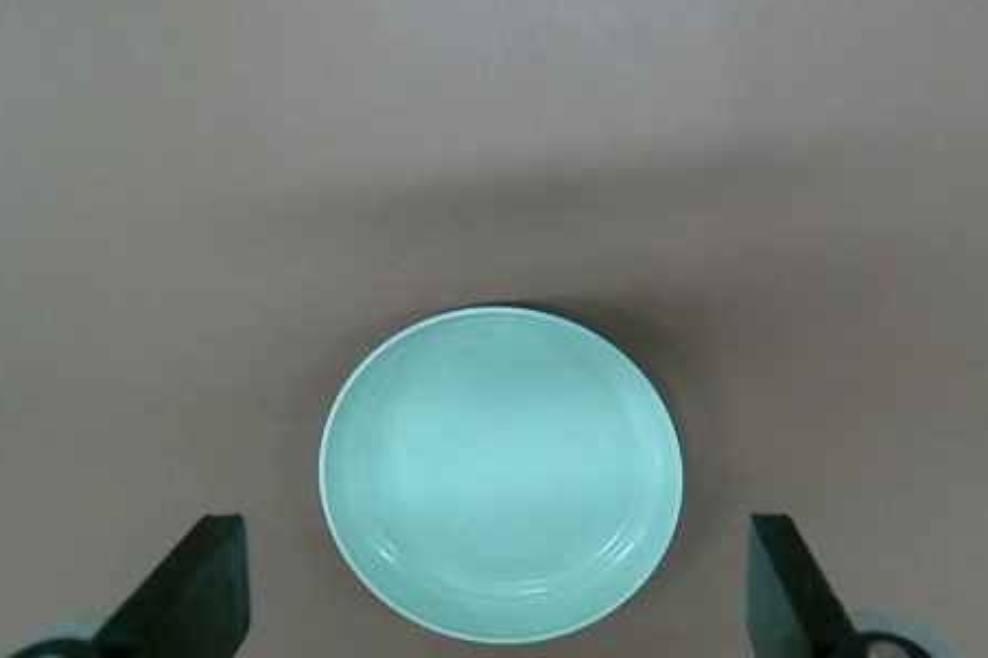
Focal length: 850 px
How far should the end effector advance along its axis to be level with the green plate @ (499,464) (centimetres)? Answer: The green plate: 30.2cm.
quick check: the green plate left or right of the tool tip Answer: From what I can see, left.
